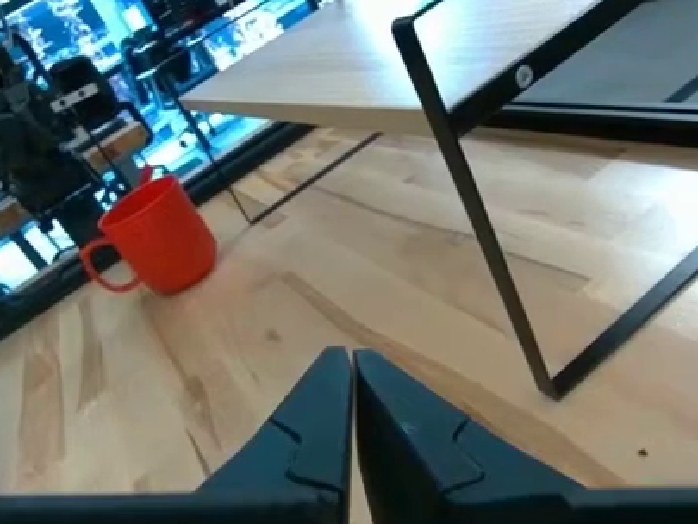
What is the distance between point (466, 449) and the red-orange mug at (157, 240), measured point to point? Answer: 0.471 meters
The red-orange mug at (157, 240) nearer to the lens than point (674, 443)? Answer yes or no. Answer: no
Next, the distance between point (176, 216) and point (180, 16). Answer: 4.066 meters
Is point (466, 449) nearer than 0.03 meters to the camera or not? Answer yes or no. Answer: no
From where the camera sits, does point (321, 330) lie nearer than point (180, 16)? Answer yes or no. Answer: yes
